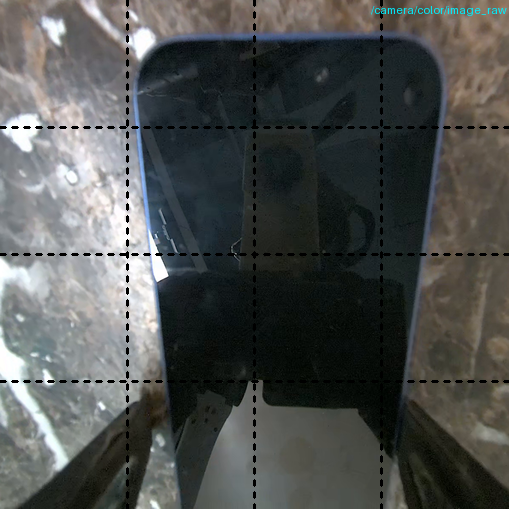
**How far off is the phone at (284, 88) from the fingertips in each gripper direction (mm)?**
4 to the right, 90 up, 19 forward

